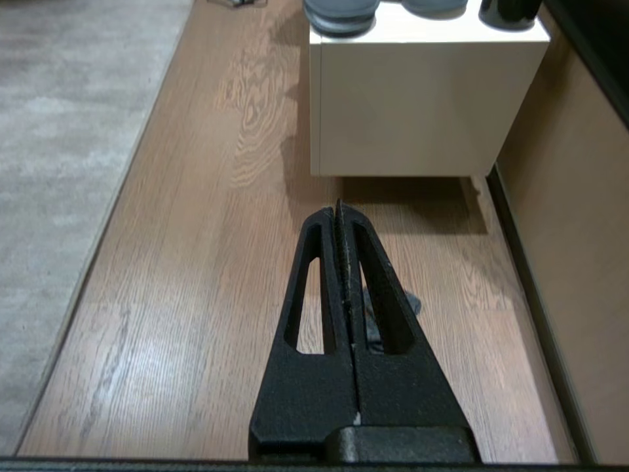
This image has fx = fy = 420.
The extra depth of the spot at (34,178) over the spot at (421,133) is 21 cm.
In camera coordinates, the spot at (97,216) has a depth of 96 cm.
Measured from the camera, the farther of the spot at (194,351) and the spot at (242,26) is the spot at (242,26).
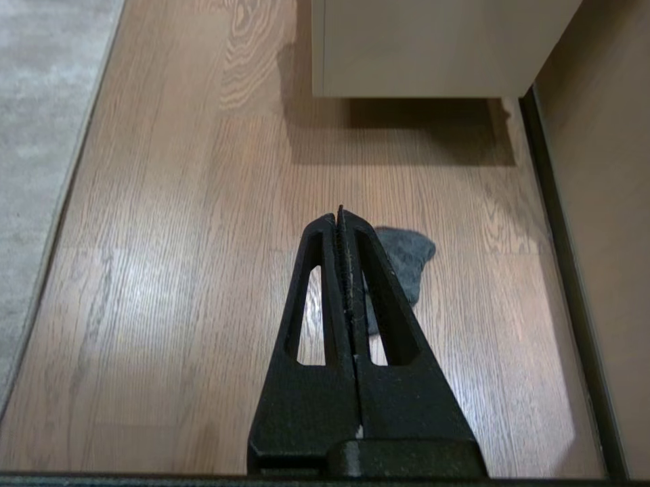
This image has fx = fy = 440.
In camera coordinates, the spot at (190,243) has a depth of 78 cm.
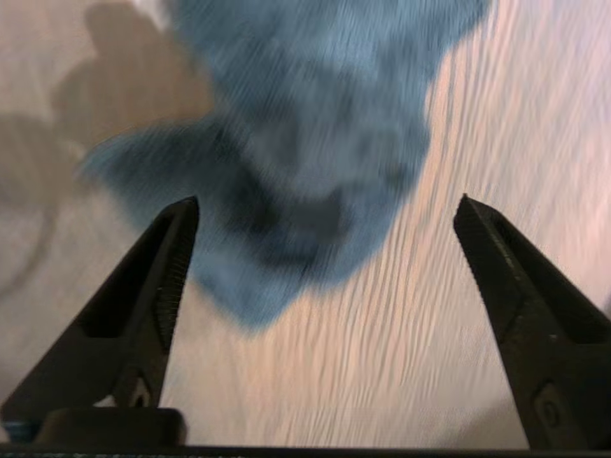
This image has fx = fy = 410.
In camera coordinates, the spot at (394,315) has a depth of 30 cm.
